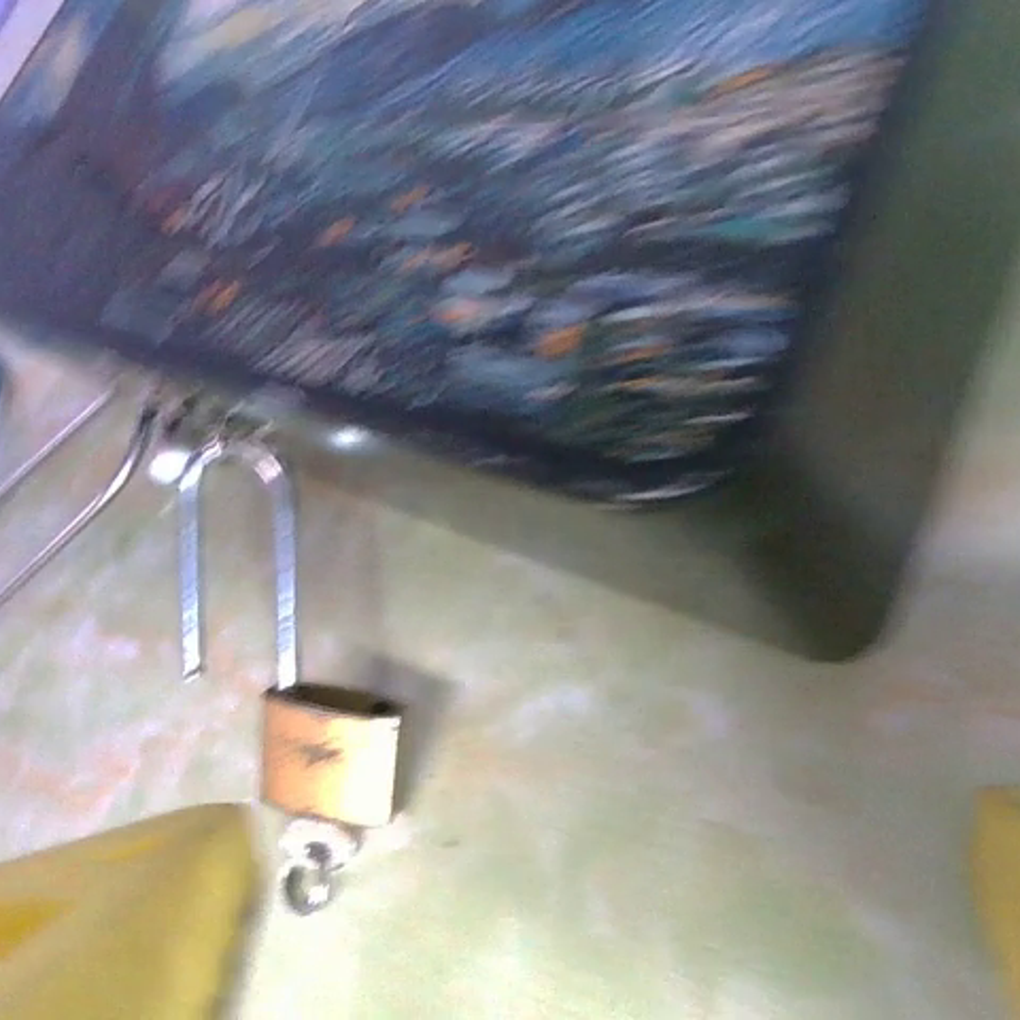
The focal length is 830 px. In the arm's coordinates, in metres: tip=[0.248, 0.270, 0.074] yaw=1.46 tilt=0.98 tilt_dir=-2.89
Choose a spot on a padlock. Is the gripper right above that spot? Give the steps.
Padlock: at (328, 738)
Spot straight below the gripper: (782, 859)
Offset right in the picture ≈ -0.086 m
Offset up in the picture ≈ 0.026 m
Picture right, in the arm's axes = (cos(yaw), sin(yaw)) = (cos(1.46), sin(1.46)) = (0.111, 0.994)
Picture up, in the arm's axes = (-sin(yaw), cos(yaw)) = (-0.994, 0.111)
Move = offset right × picture right + offset up × picture up = -0.086 × (0.111, 0.994) + 0.026 × (-0.994, 0.111) = (-0.035, -0.083) m
Target = tip + move = (0.248, 0.270) + (-0.035, -0.083) = (0.213, 0.187) m
Length of the move = √((-0.035)² + (-0.083)²) = 0.090 m
Lined up (within 0.02 m)? 0.090 ≥ 0.02, so no
